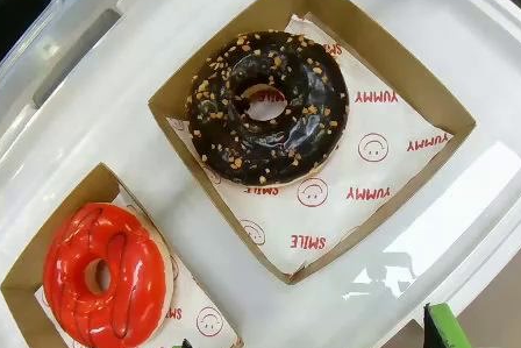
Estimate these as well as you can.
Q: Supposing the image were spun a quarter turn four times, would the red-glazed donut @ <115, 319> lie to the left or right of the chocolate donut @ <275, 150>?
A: Left
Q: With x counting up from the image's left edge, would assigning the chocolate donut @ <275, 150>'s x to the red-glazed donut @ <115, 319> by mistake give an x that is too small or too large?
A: Too large
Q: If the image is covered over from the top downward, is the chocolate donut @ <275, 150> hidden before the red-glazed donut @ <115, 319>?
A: Yes
